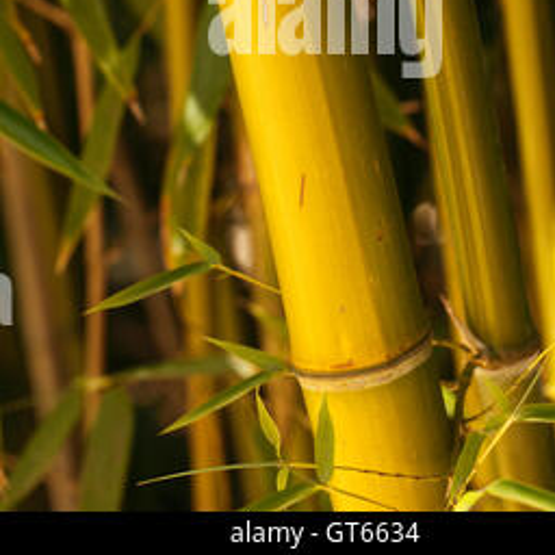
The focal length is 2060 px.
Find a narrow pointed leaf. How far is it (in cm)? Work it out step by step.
Location: (96, 155)
Opposite edges: (59, 269), (137, 37)
Size in the image = sqrt((137 - 59)**2 + (269 - 37)**2) = 245 px
True size ~ 11.3 cm
Distance = focal length * true size / size in the image = 2060 * 11.3 / 245 = 95.0 cm
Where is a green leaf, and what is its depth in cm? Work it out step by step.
Location: (194, 144)
Opposite edges: (176, 261), (213, 9)
Size in the image = sqrt((213 - 176)**2 + (261 - 9)**2) = 255 px
True size ~ 11.1 cm
Distance = focal length * true size / size in the image = 2060 * 11.1 / 255 = 89.7 cm
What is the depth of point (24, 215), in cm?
109.4
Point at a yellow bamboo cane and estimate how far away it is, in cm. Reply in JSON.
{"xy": [525, 11], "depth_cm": 87.8}
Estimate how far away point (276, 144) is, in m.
0.704
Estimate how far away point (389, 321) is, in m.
0.713
